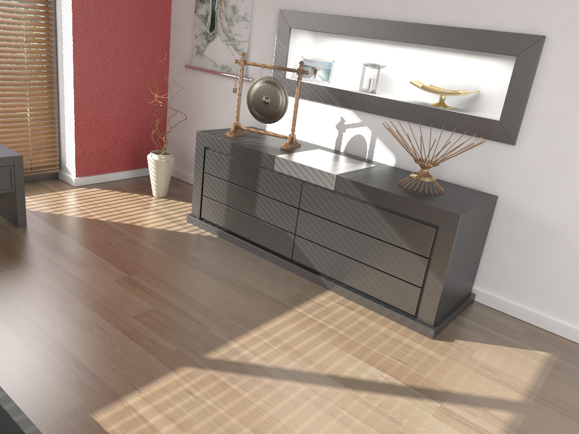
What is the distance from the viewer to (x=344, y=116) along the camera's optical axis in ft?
10.0

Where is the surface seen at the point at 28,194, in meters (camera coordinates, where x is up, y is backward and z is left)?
(0.16, -3.40, 1.77)

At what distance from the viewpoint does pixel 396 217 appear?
2331mm

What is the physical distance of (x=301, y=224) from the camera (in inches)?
106

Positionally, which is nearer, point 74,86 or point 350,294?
point 350,294

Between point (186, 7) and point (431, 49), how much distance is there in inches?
74.5

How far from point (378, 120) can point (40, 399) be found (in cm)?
218

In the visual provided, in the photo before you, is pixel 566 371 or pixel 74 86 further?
pixel 74 86

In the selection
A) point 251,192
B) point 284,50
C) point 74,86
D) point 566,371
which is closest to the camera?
point 566,371

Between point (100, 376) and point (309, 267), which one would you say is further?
point (309, 267)

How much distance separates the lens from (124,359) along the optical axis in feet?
6.25

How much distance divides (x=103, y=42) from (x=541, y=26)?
2.76m

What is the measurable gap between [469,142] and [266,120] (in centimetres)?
116

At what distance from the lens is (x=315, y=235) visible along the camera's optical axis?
8.70 ft

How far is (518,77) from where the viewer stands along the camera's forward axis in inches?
93.9

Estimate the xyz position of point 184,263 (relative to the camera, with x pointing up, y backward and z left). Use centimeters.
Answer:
(-25, -273, 57)

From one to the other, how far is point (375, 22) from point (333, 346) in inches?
70.0

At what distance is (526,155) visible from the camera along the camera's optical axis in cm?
245

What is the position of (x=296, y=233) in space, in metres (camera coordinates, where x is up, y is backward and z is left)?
(-0.09, -2.73, -0.04)

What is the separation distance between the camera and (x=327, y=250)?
262 centimetres

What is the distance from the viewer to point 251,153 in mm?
2831

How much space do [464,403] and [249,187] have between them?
1594 millimetres

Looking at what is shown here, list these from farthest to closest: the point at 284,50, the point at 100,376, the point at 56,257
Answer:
the point at 284,50, the point at 56,257, the point at 100,376
